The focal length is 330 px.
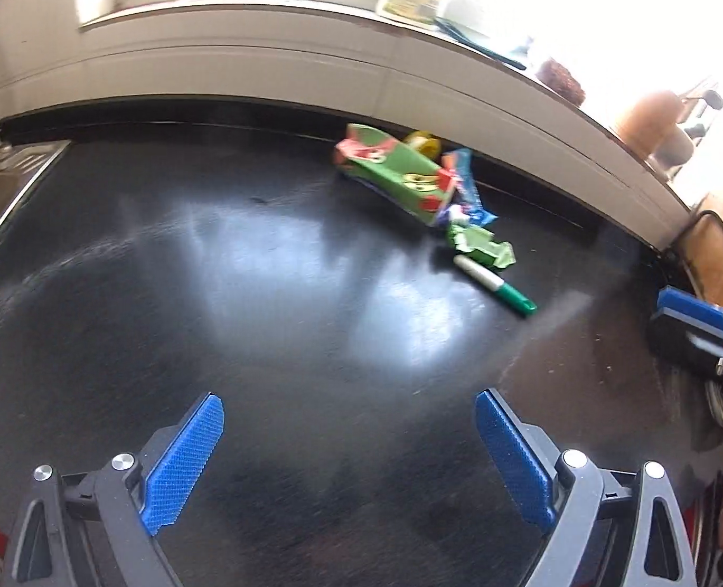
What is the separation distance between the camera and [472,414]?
9.33 inches

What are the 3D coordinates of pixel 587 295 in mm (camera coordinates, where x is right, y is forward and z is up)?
(312, 369, -1)

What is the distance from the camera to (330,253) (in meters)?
0.29

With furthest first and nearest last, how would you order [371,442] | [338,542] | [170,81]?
[170,81]
[371,442]
[338,542]

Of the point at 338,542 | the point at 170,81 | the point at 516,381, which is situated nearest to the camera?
the point at 338,542

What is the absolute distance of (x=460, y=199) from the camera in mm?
350

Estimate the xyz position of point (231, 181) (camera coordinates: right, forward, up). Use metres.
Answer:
(-0.138, 0.312, 0.121)

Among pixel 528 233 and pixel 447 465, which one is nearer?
pixel 447 465

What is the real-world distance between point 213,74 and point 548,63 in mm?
451

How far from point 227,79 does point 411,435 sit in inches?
17.65

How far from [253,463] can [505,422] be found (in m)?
0.16

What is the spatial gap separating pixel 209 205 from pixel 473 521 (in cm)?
36.1

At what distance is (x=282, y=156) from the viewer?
1.164ft

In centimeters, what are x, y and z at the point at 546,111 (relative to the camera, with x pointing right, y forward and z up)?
(25.5, 33.8, 24.9)

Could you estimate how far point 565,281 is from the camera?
37.0 centimetres

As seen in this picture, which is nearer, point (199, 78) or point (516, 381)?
point (516, 381)

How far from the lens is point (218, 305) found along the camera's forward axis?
0.23m

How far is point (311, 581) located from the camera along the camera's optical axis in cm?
14.3

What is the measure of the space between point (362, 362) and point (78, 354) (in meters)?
0.23

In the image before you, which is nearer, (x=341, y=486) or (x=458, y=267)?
(x=341, y=486)

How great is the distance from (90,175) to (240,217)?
226mm

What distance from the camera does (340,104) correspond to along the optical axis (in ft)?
1.21

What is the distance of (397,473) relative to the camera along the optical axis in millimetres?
199
